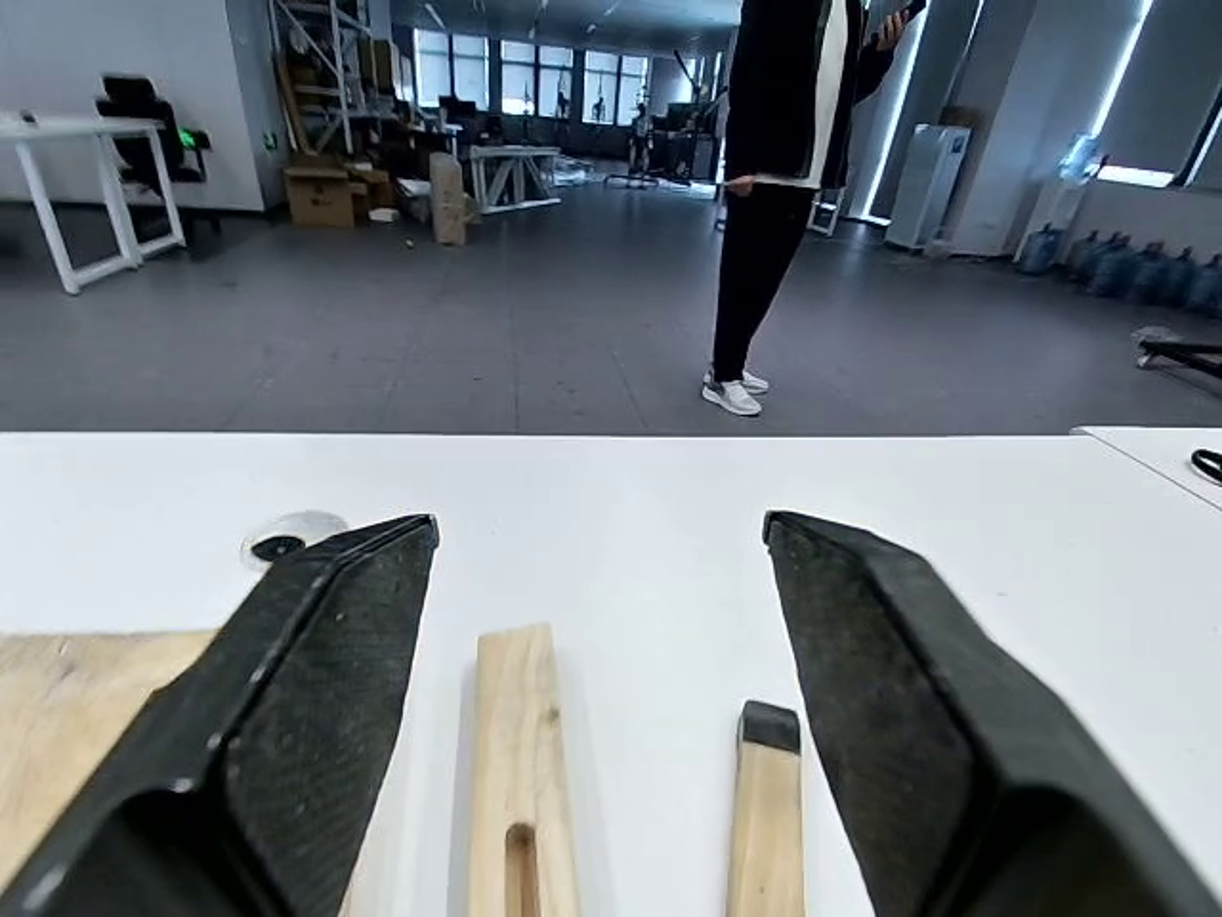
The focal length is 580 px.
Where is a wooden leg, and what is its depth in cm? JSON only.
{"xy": [524, 874], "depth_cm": 19.3}
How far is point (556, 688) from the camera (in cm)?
24.9
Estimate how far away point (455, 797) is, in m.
0.23
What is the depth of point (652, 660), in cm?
29.2
